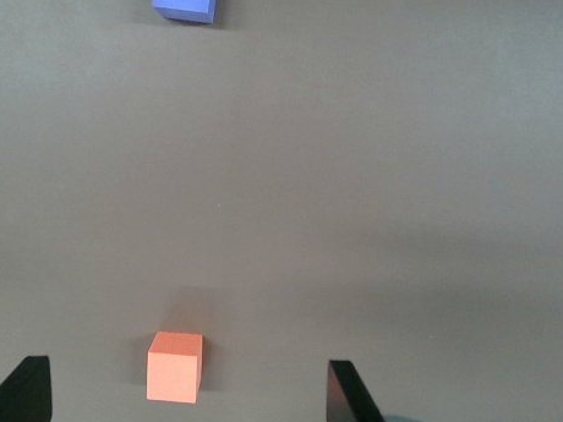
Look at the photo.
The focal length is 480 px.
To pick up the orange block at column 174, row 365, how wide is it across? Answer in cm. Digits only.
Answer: 6.9
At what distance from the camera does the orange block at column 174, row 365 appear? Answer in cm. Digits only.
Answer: 57.3
